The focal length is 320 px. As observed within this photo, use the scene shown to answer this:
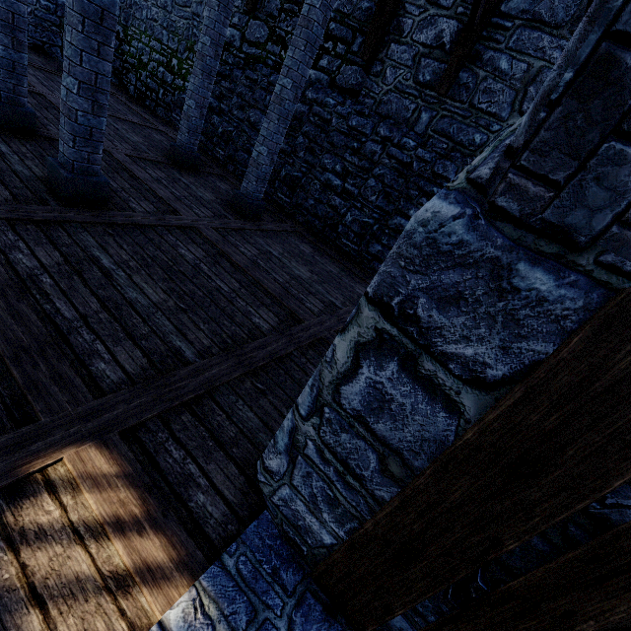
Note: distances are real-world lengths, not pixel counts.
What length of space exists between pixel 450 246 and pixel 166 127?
12.4 meters

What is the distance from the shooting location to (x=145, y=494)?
1965 mm

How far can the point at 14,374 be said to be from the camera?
7.16 ft

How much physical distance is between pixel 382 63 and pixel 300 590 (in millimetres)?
9170

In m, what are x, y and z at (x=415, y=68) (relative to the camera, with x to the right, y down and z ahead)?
(2.16, -5.32, 6.80)

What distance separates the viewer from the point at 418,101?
6.89 metres

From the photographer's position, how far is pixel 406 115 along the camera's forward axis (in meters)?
7.07

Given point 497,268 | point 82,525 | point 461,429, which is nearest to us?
point 497,268

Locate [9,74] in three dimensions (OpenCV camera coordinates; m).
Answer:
(-4.70, -3.70, 4.85)

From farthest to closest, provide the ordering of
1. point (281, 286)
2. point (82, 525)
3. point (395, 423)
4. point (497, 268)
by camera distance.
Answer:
point (281, 286), point (82, 525), point (395, 423), point (497, 268)

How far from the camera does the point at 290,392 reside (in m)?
3.28

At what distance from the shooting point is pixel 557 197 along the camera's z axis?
99 cm

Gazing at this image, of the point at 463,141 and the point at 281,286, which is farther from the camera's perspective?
the point at 463,141

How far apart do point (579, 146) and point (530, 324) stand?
557 millimetres

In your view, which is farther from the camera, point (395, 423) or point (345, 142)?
point (345, 142)

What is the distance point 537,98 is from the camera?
96 centimetres

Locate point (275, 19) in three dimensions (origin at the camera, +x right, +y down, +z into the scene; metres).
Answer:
(-1.07, -7.94, 8.45)

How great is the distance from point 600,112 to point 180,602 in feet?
8.74

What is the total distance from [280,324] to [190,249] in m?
1.87

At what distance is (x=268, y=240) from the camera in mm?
6500

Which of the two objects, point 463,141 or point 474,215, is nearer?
point 474,215

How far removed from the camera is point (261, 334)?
152 inches

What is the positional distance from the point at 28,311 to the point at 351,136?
7.19 meters
